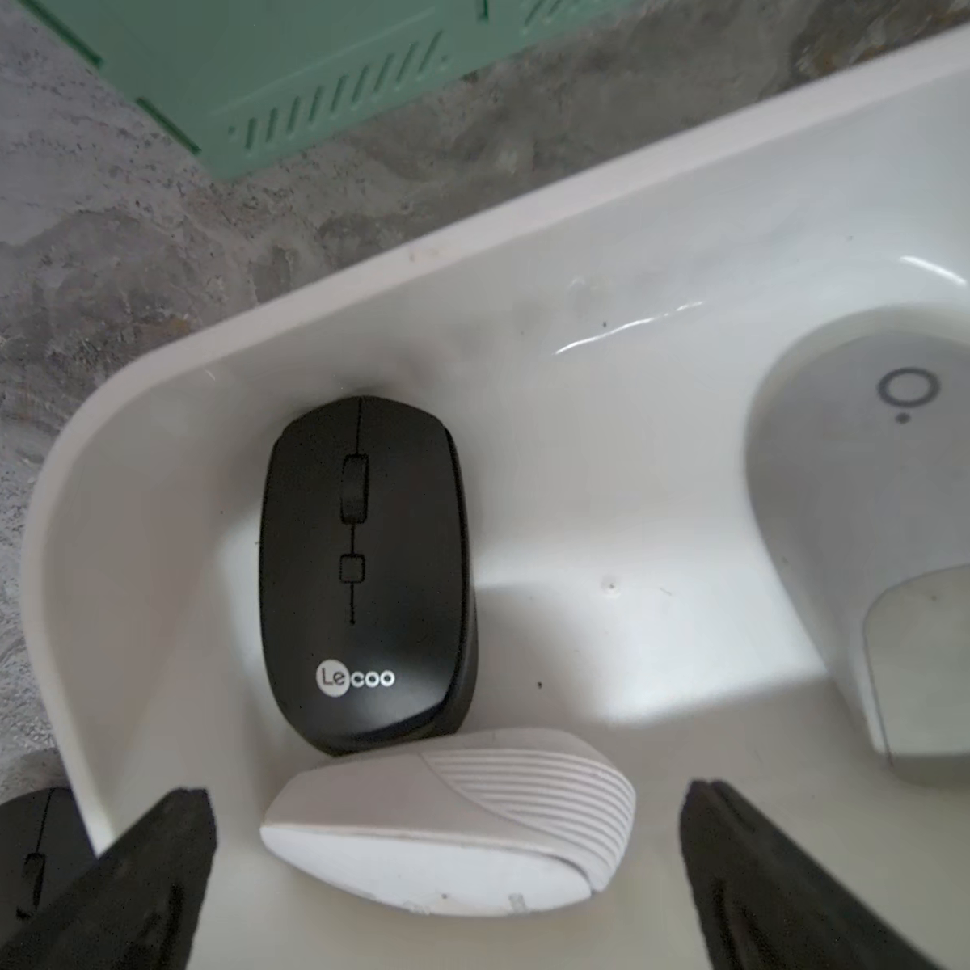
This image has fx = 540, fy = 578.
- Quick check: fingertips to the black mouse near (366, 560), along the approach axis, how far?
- 5.4 cm
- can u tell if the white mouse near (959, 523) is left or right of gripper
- right
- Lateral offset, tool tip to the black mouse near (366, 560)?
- 2.1 cm to the left
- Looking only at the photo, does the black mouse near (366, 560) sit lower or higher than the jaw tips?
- higher
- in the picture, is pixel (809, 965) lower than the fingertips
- yes
